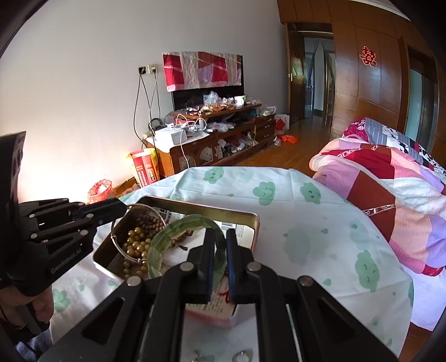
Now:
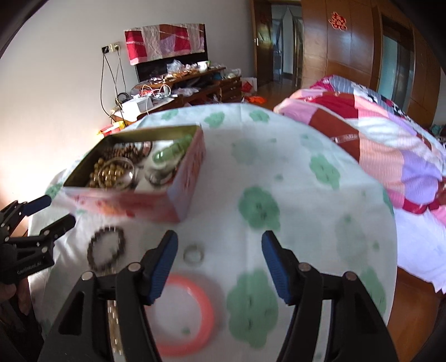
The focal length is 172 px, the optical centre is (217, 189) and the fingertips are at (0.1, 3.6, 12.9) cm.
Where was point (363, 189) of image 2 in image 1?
[395, 288]
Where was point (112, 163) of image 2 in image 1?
[149, 238]
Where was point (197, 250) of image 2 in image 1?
[245, 354]
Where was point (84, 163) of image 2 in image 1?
[116, 230]
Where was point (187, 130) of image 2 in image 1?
[245, 219]
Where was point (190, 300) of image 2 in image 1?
out of view
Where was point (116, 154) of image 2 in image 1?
[155, 226]
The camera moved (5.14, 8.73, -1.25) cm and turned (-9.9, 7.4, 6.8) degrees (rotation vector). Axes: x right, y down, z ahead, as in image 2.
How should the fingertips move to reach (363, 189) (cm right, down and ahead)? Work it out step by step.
In image 1: (395, 288)
Lens distortion: too large to triangulate
Depth by eye ~ 17.1 cm
Right of the camera ~ 20.0 cm
Down from the camera ~ -0.1 cm
Offset = (right, down, depth) - fingertips = (20.0, -0.1, 17.1) - (0.1, 3.6, 12.9) = (19.9, -3.7, 4.2) cm
Between the fingers? no
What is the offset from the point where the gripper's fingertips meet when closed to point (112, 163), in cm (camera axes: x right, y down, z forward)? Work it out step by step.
In image 1: (149, 238)
Lens distortion: too large to triangulate
Depth by eye ~ 24.1 cm
Right of the camera ~ -17.3 cm
Down from the camera ~ -4.3 cm
Offset = (right, down, depth) - fingertips = (-17.3, -4.3, 24.1) - (0.1, 3.6, 12.9) = (-17.4, -7.9, 11.2) cm
Between the fingers? no
